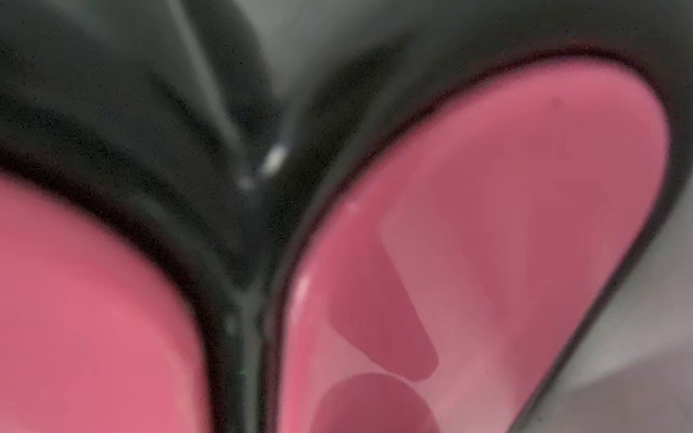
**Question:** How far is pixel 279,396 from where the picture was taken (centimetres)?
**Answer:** 7.2 cm

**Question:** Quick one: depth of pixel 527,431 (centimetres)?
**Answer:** 10.7 cm

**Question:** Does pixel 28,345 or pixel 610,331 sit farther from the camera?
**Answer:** pixel 610,331

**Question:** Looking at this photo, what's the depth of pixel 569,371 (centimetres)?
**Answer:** 9.3 cm

